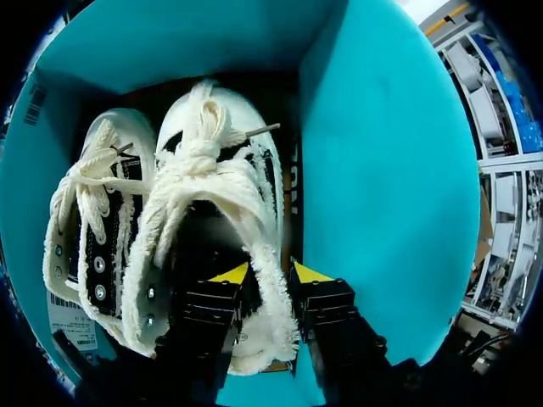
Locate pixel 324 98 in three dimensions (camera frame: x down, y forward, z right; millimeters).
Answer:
(-75, 112, 38)

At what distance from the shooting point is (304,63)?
13.6cm

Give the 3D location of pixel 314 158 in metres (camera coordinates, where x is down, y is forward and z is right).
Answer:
(-0.033, 0.133, 0.032)

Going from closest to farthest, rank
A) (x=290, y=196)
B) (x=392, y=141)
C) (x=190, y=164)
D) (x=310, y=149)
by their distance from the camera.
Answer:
(x=392, y=141) < (x=190, y=164) < (x=310, y=149) < (x=290, y=196)

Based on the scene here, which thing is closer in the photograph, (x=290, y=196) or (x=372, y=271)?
(x=372, y=271)

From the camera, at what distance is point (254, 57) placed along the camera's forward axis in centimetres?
13.6

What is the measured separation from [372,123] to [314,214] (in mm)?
81

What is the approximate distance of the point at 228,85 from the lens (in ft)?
0.53

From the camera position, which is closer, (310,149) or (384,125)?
(384,125)

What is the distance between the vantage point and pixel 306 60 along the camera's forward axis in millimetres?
131

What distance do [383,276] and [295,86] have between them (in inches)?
7.52

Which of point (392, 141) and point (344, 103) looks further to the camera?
point (344, 103)

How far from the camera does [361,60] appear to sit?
0.223 feet

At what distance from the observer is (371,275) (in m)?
0.07

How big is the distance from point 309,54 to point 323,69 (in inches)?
1.63

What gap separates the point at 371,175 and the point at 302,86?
121mm

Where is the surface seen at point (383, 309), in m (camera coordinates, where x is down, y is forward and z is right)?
(0.053, 0.063, 0.053)

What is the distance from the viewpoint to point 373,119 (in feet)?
0.24

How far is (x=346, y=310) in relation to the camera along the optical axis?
0.217 feet

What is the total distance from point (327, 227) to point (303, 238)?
3.7cm

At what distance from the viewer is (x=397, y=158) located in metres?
0.06

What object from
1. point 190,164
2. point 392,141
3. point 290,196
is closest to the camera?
point 392,141

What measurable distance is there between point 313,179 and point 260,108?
94 millimetres
